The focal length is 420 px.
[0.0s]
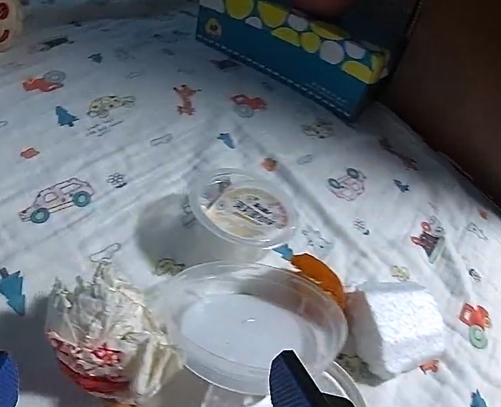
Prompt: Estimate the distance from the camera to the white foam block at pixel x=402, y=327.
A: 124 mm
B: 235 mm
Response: B

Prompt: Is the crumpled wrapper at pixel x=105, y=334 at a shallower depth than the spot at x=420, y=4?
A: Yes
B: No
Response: A

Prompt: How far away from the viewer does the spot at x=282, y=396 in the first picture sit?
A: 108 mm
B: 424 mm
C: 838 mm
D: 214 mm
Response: A

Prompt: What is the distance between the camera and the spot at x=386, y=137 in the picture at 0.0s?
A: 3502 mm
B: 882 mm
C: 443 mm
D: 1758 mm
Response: C

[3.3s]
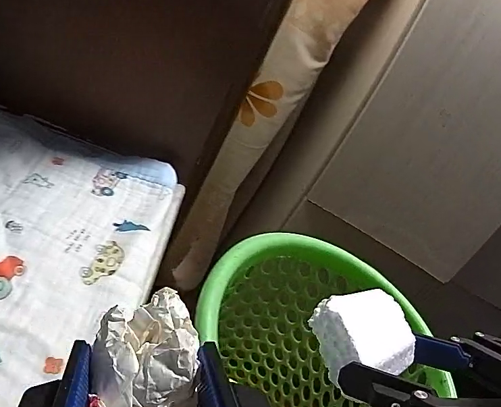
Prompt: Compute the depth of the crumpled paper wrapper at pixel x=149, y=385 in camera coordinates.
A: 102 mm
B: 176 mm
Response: A

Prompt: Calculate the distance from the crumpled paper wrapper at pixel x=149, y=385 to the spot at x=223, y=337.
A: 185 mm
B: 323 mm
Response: B

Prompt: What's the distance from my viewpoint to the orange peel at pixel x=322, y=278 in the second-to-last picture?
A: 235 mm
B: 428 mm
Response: A

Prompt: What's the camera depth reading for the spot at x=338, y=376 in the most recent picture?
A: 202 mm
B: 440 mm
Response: A

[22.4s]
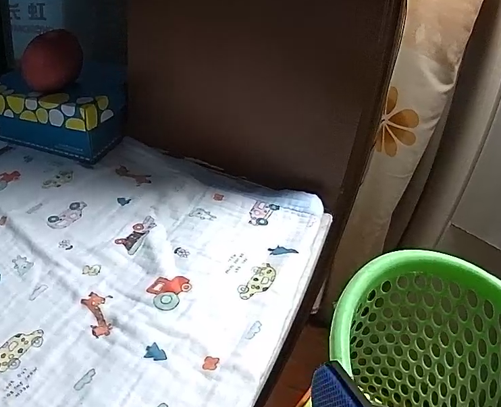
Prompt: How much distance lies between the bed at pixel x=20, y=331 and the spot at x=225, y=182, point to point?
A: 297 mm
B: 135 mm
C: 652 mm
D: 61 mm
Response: A

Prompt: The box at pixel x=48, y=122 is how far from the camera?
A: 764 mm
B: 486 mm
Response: B

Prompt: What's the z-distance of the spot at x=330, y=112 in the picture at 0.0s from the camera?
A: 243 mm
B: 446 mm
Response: B

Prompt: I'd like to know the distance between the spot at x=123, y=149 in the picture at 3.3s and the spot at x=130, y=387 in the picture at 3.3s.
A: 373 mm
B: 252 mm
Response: A

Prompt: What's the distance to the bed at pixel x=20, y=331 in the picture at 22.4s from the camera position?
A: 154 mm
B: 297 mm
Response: B

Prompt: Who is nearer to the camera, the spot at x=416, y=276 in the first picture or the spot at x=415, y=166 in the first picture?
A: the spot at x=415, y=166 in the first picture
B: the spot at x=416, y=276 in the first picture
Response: B

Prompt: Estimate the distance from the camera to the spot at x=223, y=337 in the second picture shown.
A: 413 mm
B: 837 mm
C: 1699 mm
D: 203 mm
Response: A

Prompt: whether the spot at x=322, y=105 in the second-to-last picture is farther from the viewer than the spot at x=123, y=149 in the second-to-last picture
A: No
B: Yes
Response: B

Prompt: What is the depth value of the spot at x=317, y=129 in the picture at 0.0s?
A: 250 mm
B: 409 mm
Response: B

